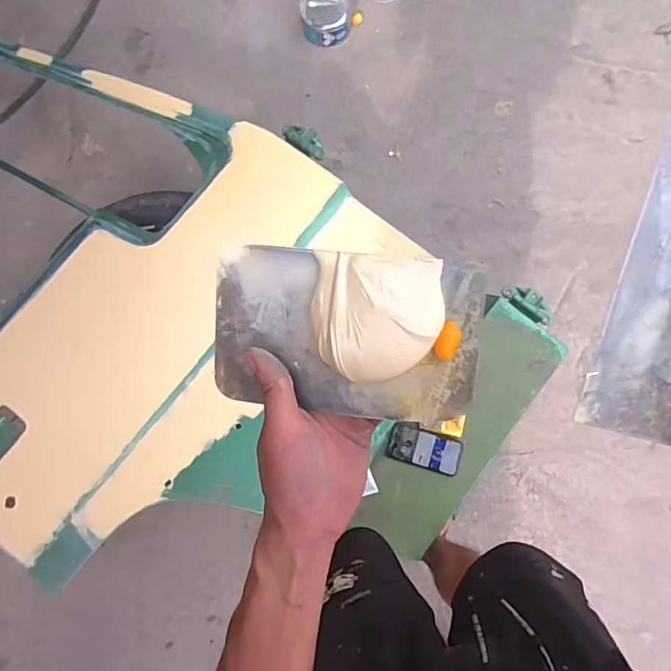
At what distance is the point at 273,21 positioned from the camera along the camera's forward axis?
1519 millimetres

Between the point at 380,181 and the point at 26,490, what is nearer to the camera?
the point at 26,490

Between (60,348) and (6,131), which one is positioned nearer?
(60,348)

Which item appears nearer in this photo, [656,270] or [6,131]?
[656,270]

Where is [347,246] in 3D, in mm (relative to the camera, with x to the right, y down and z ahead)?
(27, -199, 1095)

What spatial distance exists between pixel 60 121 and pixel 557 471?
1757 millimetres

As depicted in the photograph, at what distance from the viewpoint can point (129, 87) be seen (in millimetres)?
1224

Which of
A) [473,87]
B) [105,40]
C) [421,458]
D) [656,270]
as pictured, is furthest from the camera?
[105,40]

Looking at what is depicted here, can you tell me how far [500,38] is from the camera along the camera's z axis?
141.9cm

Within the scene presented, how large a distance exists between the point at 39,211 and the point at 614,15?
71.46 inches

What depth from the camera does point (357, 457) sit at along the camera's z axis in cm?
34.6

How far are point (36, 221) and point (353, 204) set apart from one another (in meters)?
1.01

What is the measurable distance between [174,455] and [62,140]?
3.580 ft

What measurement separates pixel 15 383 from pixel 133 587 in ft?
1.95

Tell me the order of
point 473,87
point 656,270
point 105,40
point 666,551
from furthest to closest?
point 105,40 > point 473,87 > point 666,551 > point 656,270

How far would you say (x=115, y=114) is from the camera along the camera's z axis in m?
1.53

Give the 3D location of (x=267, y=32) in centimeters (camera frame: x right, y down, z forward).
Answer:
(-21.2, -94.3, 152.1)

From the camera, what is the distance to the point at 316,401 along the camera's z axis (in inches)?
12.76

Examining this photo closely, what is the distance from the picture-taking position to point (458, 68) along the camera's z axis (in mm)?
1423

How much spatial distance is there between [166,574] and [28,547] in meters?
0.38

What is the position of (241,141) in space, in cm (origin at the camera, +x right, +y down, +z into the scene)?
(-21.9, -45.3, 114.2)

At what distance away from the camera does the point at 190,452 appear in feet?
3.29

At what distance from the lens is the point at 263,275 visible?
1.023ft
